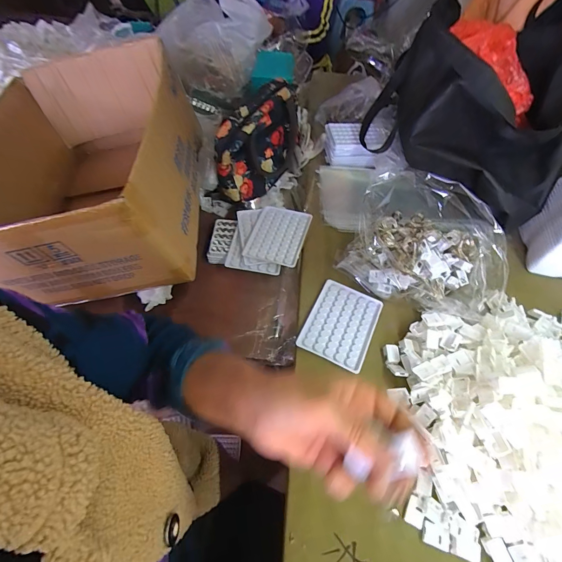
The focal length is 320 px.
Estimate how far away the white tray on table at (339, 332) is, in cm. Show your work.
Endpoints: (357, 291), (326, 360)
Actual size ≈ 11.3 cm
Size in pixels = √((357 - 326)² + (360 - 291)²) = 76 px
Depth = focal length × actual size / size in pixels = 320 × 11.3 / 76 = 47.6 cm
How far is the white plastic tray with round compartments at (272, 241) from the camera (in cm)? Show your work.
Endpoints: (284, 208), (266, 262)
Actual size ≈ 10.2 cm
Size in pixels = √((284 - 266)² + (262 - 208)²) = 57 px
Depth = focal length × actual size / size in pixels = 320 × 10.2 / 57 = 57.3 cm
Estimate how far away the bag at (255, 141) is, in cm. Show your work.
Endpoints: (262, 85), (261, 197)
Actual size ≈ 21.2 cm
Size in pixels = √((262 - 261)² + (197 - 85)²) = 112 px
Depth = focal length × actual size / size in pixels = 320 × 21.2 / 112 = 60.6 cm
